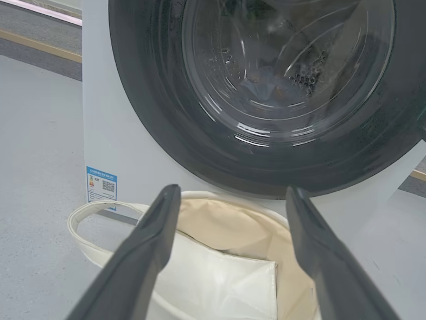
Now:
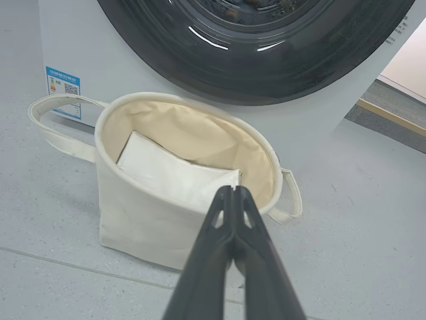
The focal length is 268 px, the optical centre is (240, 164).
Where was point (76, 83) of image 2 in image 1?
[113, 180]
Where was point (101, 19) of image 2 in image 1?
[139, 125]
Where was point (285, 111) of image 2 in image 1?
[320, 199]
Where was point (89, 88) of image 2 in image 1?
[126, 184]
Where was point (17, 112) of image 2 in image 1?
[56, 204]
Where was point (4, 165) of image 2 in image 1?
[40, 263]
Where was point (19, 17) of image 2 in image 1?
[64, 107]
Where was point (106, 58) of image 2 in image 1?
[142, 158]
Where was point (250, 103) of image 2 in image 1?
[284, 196]
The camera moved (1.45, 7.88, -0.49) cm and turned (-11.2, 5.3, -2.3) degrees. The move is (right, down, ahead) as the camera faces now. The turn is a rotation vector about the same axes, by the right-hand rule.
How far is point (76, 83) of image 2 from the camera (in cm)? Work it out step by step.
Same point in image 1: (113, 180)
Lens distortion: small
Without the rotation = (113, 180) rotated by (11.2, -5.3, 2.3) degrees = (80, 121)
Parallax in y = 121 - 83 = 38 px
Pixels from centre = 121 - 164 = -43 px
Depth = (focal length * move down - pixels from centre * move ahead) / parallax = (268 * 7.88 - (-43) * (-0.49)) / 38 = (2111.84 - 21.07) / 38 = 2090.77 / 38 = 55.0 cm
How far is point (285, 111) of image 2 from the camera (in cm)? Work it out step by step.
Same point in image 1: (320, 199)
Lens distortion: small
Without the rotation = (320, 199) rotated by (11.2, -5.3, 2.3) degrees = (293, 149)
Parallax in y = 149 - 111 = 38 px
Pixels from centre = 149 - 164 = -15 px
Depth = (focal length * move down - pixels from centre * move ahead) / parallax = (268 * 7.88 - (-15) * (-0.49)) / 38 = (2111.84 - 7.35) / 38 = 2104.49 / 38 = 55.4 cm
